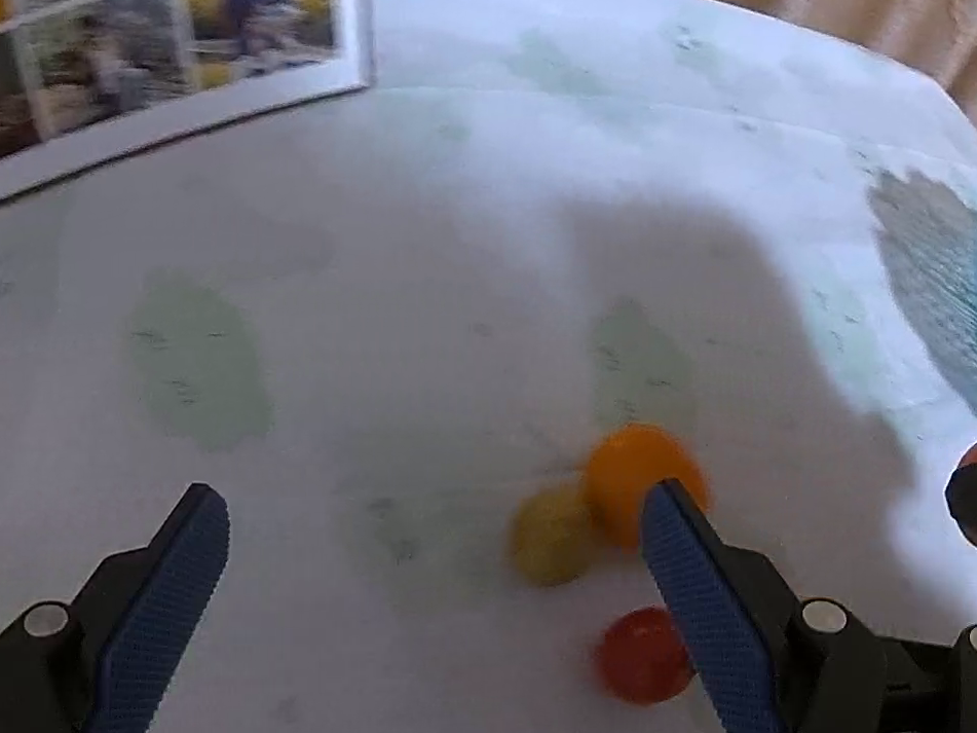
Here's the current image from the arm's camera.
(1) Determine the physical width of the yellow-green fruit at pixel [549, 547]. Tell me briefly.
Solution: The yellow-green fruit at pixel [549, 547] is roughly 2.6 cm across.
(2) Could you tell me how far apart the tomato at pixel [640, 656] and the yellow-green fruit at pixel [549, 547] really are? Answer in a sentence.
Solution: The estimated distance from the yellow-green fruit at pixel [549, 547] to the tomato at pixel [640, 656] is 4.0 cm.
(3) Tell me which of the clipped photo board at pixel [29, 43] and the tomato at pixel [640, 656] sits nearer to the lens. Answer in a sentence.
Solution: Of the clipped photo board at pixel [29, 43] and the tomato at pixel [640, 656], the one in front from the camera's view is the tomato.
